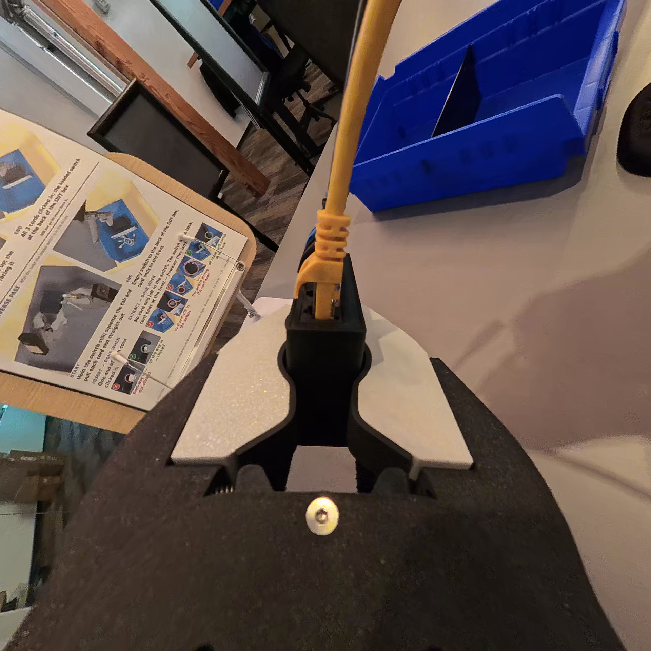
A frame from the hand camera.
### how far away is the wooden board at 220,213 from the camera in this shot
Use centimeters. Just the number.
42.0

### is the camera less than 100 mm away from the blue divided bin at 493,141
Nope.

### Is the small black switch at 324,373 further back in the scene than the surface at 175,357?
Nope.

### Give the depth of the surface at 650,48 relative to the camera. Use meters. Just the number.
0.296

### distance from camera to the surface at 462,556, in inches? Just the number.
1.8

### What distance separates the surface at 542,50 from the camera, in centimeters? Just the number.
35.0

